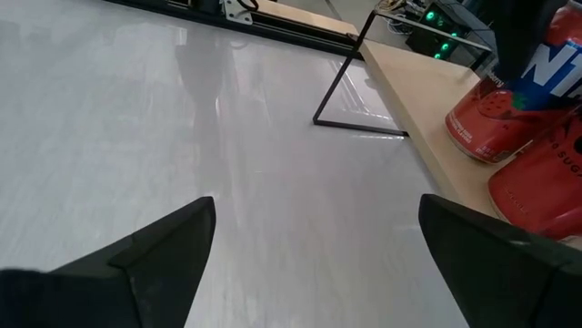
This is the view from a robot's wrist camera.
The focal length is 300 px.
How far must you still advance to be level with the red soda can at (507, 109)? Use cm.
It's 13.8 cm.
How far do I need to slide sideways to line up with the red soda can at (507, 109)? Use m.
Approximately 0.163 m right.
